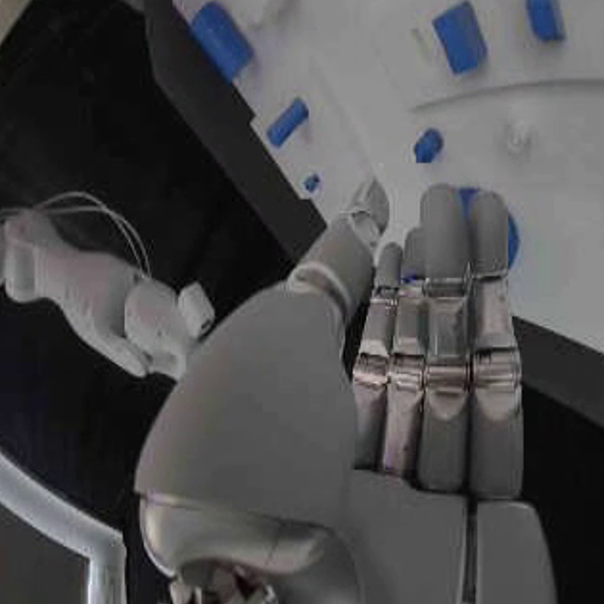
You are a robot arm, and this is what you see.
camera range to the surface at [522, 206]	129 mm
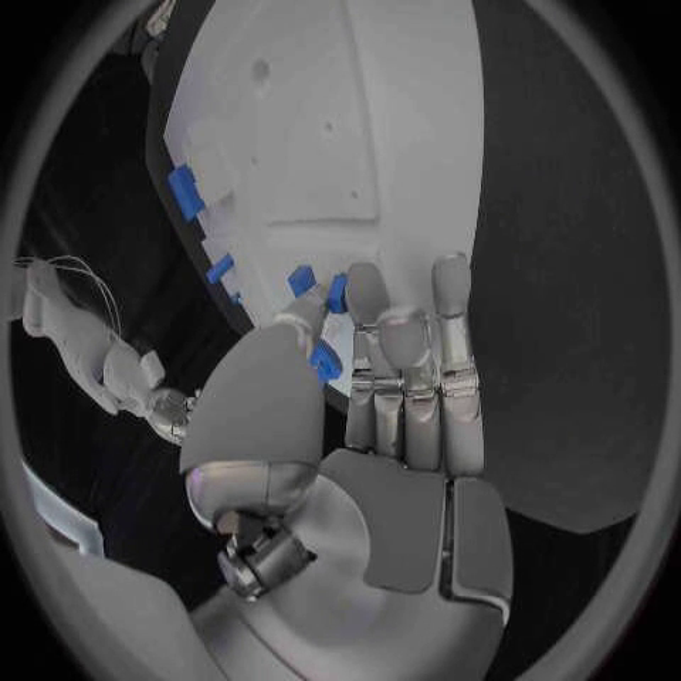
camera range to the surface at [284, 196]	118 mm
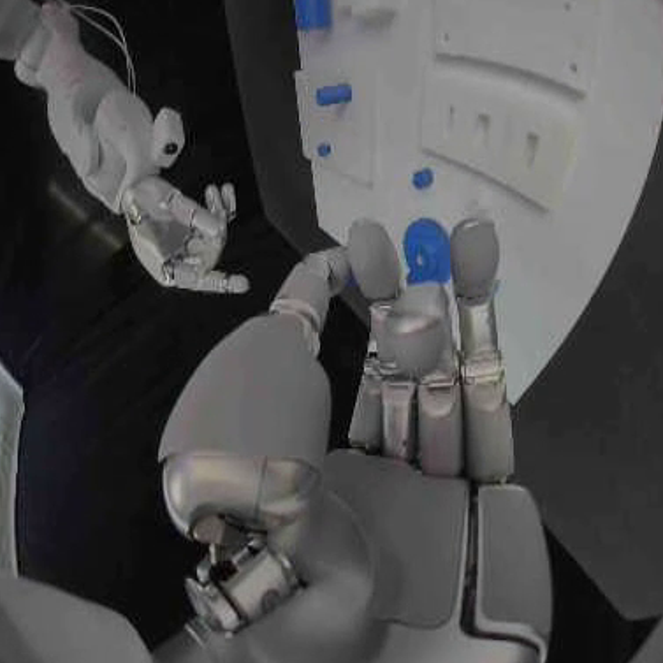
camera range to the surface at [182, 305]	967 mm
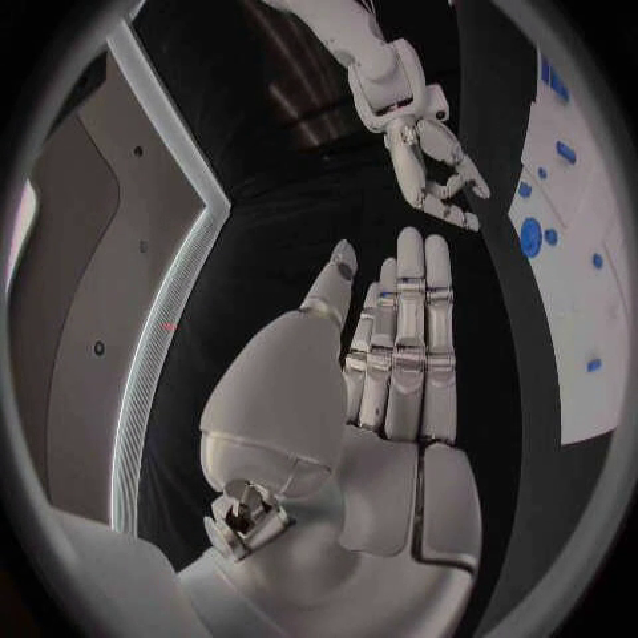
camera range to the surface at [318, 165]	1232 mm
